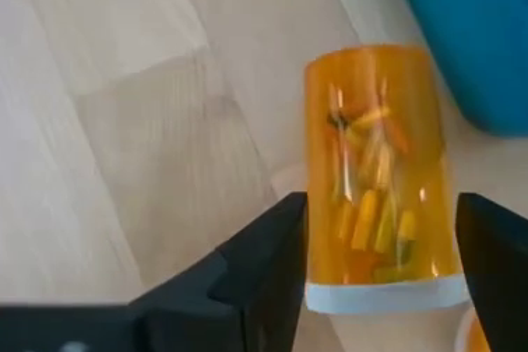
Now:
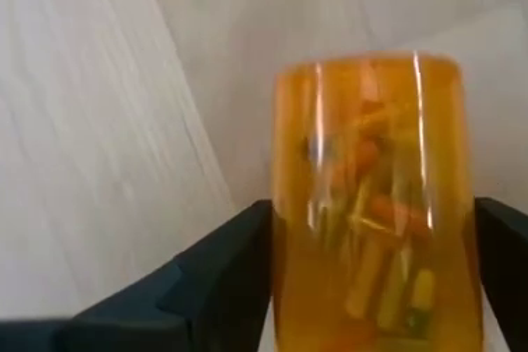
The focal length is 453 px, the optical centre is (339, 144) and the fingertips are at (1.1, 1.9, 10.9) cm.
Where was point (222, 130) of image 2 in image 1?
[141, 240]
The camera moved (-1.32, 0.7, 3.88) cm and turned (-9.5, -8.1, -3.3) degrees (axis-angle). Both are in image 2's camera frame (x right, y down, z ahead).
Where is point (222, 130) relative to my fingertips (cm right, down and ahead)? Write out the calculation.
In image 1: (141, 240)
Lens distortion: small
Without the rotation = (141, 240) rotated by (9.5, 8.1, 3.3) degrees = (214, 152)
Parallax in y = 152 - 130 = 22 px
Pixels from centre = 152 - 144 = 8 px
Depth = (focal length × move down - pixels from centre × move ahead) / parallax = (453 × 0.7 - 8 × 3.88) / 22 = (317.1 - 31.04) / 22 = 286.06 / 22 = 13.0 cm
Right of the camera = (x - centre x) × depth / focal length = (222 - 339) × 13.0 / 453 = -3.4 cm
Down from the camera = (y - centre y) × depth / focal length = (130 - 144) × 13.0 / 453 = -0.4 cm
From the fingertips = (right, down, depth) - fingertips = (-3.4, -0.4, 13.0) - (1.1, 1.9, 10.9) = (-4.5, -2.3, 2.1) cm
Between the fingers? no
